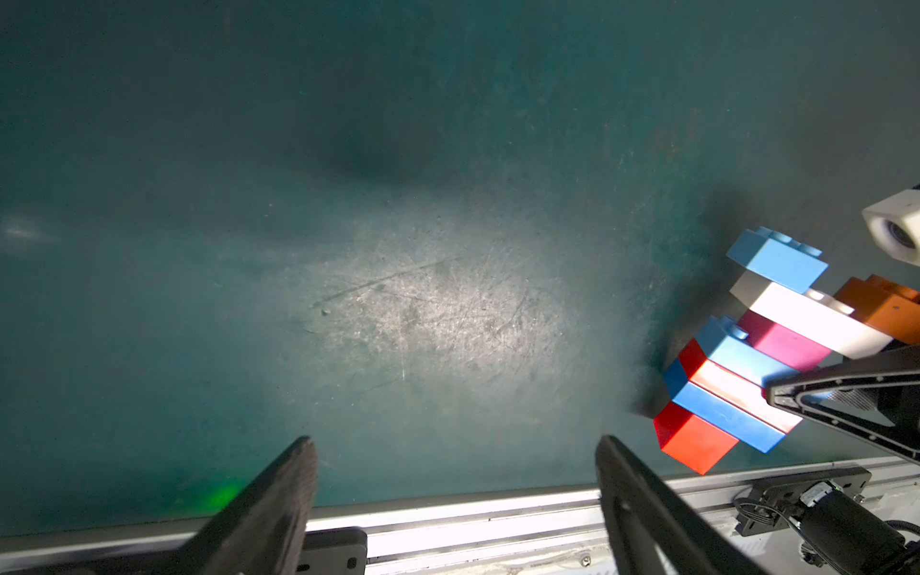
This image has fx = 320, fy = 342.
1. if the hand moves 5 cm straight ahead, does it still fall short of the red block at x=695, y=442
yes
2. Going 6 cm along the direction the fingers point: short of the long blue brick at x=720, y=336 still?
yes
3. How far across, left or right, is the long blue brick at x=720, y=336 from the jaws?
right 17.0 cm
4. Is the red block at x=695, y=442 rightward of where the gripper currently is?
yes
